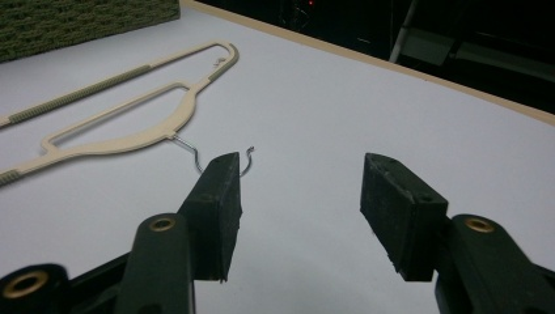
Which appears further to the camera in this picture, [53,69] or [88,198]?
[53,69]

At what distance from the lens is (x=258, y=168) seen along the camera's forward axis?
0.811 ft

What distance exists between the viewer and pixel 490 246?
60mm

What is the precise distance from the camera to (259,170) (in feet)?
0.802

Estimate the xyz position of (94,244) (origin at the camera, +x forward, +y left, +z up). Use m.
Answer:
(0.179, 0.116, -0.056)

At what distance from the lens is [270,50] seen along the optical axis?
45.3 cm

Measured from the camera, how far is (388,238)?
0.084 meters

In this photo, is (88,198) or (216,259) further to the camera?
(88,198)

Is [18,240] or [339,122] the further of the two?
[339,122]

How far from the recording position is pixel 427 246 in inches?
2.87

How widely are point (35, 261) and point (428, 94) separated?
17.38 inches

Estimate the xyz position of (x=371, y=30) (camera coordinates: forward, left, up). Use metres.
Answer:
(1.798, -0.597, 0.800)

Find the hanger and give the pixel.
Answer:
[131, 138]

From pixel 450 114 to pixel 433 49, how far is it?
38.95 inches

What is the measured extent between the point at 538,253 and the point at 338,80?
0.914 feet

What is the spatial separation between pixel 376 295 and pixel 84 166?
9.29 inches

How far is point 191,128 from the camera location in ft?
0.918

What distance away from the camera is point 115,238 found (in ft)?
0.602
